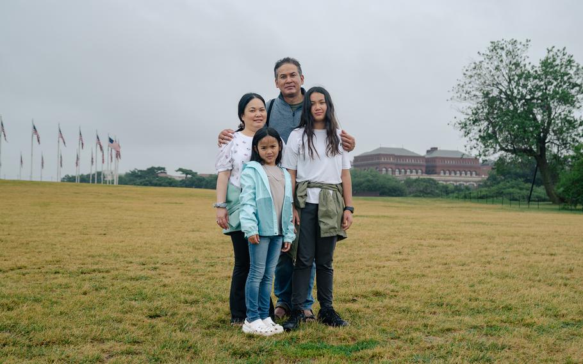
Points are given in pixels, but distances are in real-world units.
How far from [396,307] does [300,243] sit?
1.18 m

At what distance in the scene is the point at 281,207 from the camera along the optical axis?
383 cm

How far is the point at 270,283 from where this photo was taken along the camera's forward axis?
12.4 feet

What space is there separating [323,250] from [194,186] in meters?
59.0

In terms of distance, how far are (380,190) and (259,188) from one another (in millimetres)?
52482

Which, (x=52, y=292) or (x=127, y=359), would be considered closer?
(x=127, y=359)

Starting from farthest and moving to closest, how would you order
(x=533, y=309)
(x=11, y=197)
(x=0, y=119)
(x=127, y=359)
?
(x=0, y=119) → (x=11, y=197) → (x=533, y=309) → (x=127, y=359)

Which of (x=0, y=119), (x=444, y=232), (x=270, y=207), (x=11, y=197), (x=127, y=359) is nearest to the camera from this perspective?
(x=127, y=359)

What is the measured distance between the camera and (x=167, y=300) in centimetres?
468

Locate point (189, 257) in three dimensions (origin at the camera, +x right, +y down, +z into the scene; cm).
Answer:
(-159, 118, 761)

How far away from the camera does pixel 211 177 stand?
6141cm

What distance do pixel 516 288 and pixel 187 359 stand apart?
3.90 meters

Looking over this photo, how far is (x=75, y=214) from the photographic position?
16484 millimetres

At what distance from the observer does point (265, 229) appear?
12.2 feet

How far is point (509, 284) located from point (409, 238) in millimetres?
4887

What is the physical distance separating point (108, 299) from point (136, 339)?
1.36 m

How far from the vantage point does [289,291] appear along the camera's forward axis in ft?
14.3

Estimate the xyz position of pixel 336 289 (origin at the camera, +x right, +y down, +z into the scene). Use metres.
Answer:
(0.49, 1.17, 5.26)

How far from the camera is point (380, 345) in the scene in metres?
3.41

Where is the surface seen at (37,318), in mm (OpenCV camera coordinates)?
(-2010, 1082, 3848)

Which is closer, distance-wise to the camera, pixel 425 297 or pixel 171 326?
pixel 171 326

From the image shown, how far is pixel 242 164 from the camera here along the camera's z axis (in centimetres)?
391

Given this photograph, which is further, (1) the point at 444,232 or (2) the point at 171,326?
(1) the point at 444,232
